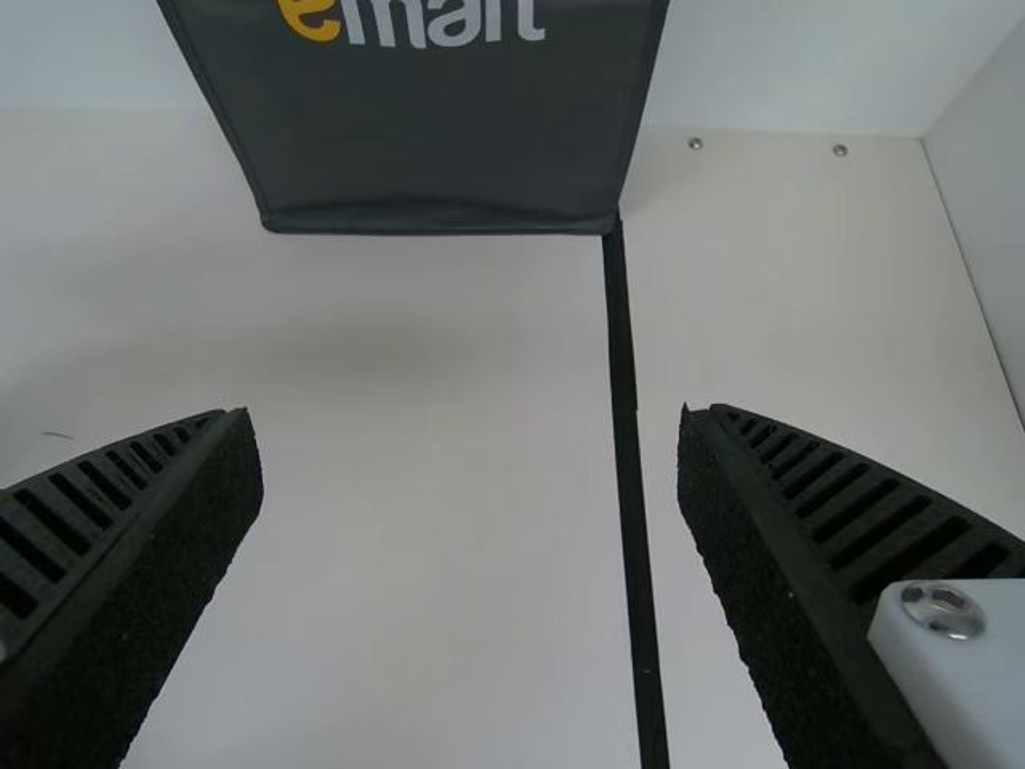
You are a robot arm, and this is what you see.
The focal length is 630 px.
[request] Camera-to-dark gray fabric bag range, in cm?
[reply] 41.4 centimetres
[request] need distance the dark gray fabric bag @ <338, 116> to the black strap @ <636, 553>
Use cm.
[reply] 35.4 centimetres
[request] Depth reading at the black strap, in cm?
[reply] 42.7 centimetres
